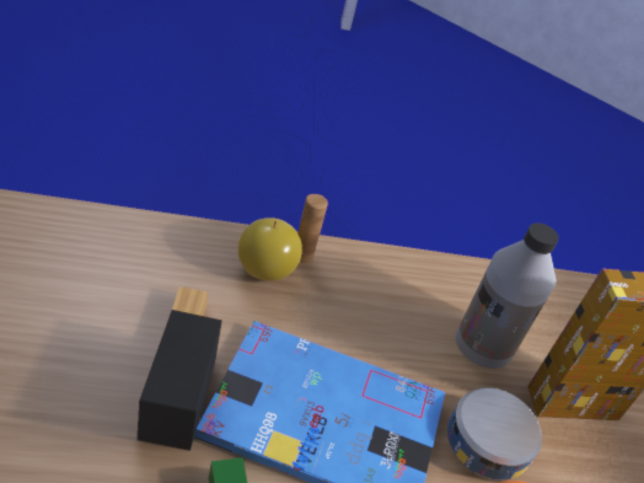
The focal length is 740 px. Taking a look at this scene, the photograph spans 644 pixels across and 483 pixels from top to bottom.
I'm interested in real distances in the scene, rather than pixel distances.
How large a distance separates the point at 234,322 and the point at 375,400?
0.166 m

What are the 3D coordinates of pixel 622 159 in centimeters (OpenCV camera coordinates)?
(105.5, -28.9, 257.8)

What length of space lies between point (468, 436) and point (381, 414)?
0.273 feet

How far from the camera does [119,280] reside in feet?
2.543

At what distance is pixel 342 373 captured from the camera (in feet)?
2.389

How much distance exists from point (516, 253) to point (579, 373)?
12.8cm

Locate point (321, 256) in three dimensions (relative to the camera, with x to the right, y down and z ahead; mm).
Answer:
(-1, 17, 863)

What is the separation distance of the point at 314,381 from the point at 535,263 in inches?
9.46

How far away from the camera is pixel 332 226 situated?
1.999 m

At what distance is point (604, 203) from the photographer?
2.349 metres

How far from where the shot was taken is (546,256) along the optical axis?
70.7cm

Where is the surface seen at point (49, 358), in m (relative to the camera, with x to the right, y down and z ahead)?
(-0.250, 0.107, 0.690)

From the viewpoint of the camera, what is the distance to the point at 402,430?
692 mm

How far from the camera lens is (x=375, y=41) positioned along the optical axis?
9.360 ft

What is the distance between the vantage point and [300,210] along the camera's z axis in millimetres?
2021

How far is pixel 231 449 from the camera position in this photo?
2.142 ft
